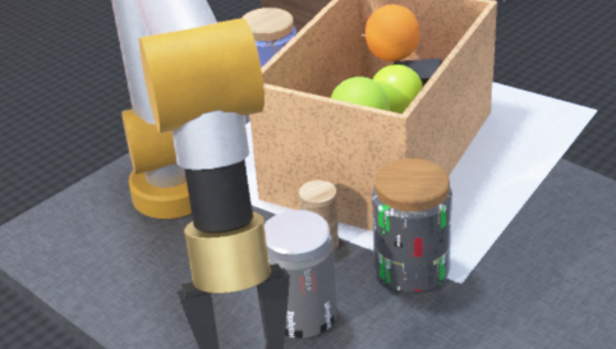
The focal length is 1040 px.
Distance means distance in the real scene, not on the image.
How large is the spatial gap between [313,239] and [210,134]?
0.849 feet

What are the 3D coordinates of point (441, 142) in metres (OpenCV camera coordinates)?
(0.162, -0.039, 1.259)

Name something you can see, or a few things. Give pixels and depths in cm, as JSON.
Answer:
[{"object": "jar", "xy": [412, 225], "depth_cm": 108.7}]

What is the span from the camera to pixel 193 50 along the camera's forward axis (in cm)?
79.9

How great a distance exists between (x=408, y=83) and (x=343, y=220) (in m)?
0.18

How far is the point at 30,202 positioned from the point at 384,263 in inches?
69.76

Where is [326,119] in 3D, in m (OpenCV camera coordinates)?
(0.021, -0.062, 1.175)

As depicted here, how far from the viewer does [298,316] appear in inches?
42.40

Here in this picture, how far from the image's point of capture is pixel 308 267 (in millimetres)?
1041

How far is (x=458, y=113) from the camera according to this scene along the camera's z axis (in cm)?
129.3

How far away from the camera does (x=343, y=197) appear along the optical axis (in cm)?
123.1

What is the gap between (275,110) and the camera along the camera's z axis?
1.20 meters

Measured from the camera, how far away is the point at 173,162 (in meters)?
1.25

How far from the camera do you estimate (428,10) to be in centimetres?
138.1

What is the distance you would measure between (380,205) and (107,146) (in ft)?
6.30
